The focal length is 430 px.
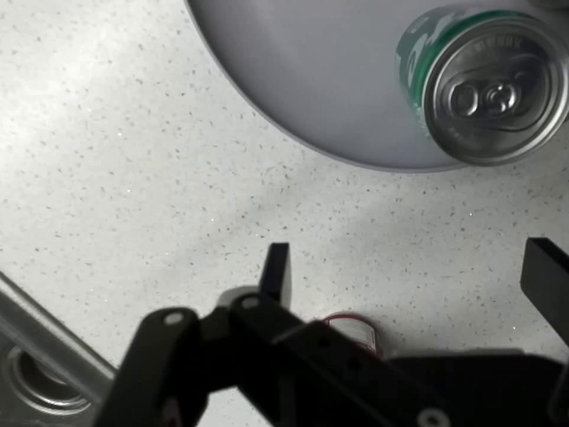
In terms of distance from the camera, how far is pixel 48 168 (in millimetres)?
305

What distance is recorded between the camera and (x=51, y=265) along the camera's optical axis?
0.336 metres

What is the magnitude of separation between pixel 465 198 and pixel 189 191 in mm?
182

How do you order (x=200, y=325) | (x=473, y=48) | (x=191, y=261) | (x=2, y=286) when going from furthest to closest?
(x=2, y=286) → (x=191, y=261) → (x=473, y=48) → (x=200, y=325)

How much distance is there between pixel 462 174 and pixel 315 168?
0.307 ft

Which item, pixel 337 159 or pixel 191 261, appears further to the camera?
pixel 191 261

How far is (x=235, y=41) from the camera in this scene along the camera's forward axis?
25.0 cm

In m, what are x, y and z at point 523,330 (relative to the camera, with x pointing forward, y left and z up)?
(0.306, -0.176, -0.086)

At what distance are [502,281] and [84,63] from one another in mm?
306

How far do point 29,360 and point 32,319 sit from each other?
0.725 ft

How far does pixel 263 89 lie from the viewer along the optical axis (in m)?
0.258

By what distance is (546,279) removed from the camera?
13.7cm

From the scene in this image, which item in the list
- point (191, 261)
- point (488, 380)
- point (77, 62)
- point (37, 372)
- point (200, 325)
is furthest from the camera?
point (37, 372)

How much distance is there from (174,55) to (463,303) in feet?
0.833

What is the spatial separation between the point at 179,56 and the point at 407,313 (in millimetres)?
231

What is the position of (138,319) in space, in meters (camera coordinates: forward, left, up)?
(0.346, 0.111, -0.082)

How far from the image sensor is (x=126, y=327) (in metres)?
0.350

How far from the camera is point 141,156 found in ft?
0.960

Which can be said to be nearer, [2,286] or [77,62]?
[77,62]

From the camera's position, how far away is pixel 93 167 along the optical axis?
0.985 feet

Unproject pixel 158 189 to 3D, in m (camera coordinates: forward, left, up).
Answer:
(0.300, 0.084, 0.016)

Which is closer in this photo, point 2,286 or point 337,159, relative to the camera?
point 337,159

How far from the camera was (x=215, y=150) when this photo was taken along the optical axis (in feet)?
0.933
